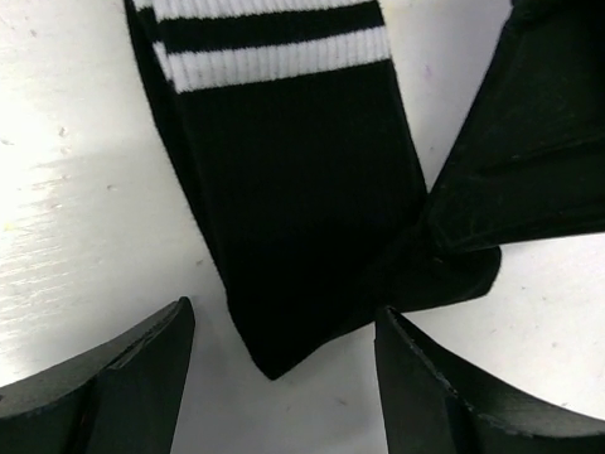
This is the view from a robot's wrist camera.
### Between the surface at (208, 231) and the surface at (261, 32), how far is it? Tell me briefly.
Estimated: 2.6 inches.

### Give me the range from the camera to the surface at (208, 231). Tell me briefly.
Depth: 6.1 inches.

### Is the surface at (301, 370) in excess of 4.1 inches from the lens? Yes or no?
yes

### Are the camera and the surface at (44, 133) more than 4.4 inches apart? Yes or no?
yes

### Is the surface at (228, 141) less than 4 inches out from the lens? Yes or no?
no

